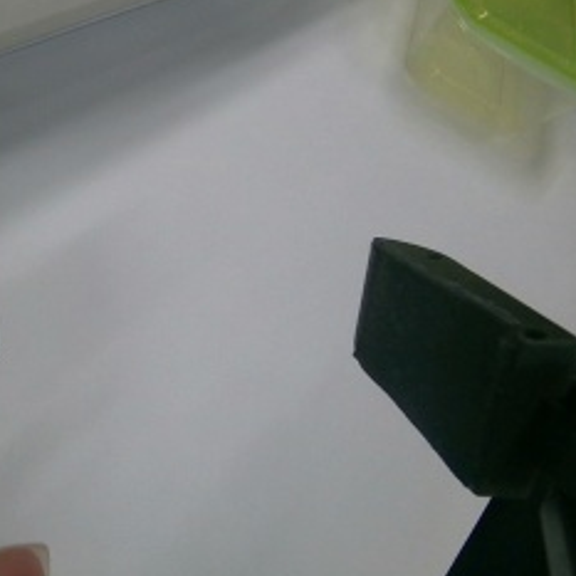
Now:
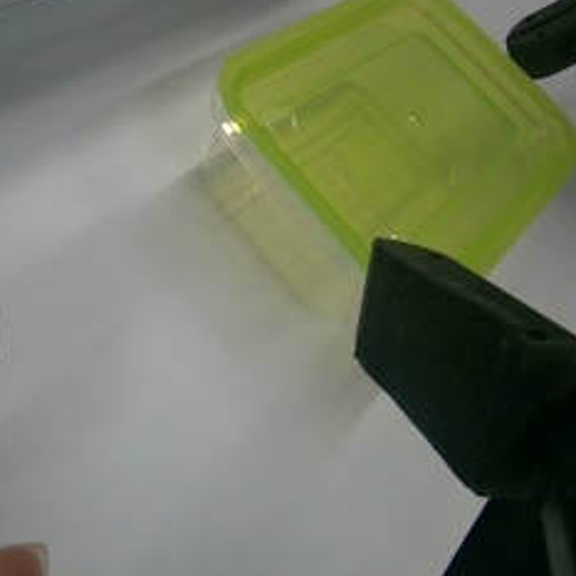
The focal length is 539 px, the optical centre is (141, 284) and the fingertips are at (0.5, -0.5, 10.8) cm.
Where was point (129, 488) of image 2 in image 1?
[130, 493]
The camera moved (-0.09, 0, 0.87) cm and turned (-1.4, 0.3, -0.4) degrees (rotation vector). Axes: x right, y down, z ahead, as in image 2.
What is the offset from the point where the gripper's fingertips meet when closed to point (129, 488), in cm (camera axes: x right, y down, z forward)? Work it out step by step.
Same point in image 1: (130, 493)
Lens distortion: small
With the camera's turn undone = (130, 493) rotated by (1.4, -0.3, 0.4) degrees = (126, 478)
Shift in y = 478 - 488 = -10 px
Pixels from centre = 478 - 284 = 194 px
Depth = (focal length · move down - pixels from centre · move ahead) / shift = (539 · 0 - 194 · 0.87) / (-10) = (0 - 168.78) / (-10) = -168.78 / (-10) = 16.9 cm
Right of the camera = (x - centre x) · depth / focal length = (129 - 141) · 16.9 / 539 = -0.4 cm
Down from the camera = (y - centre y) · depth / focal length = (488 - 284) · 16.9 / 539 = 6.4 cm
Offset = (right, down, depth) - fingertips = (-0.4, 6.4, 16.9) - (0.5, -0.5, 10.8) = (-0.9, 6.9, 6.1) cm
If I closed now, would that point be between the fingertips? no
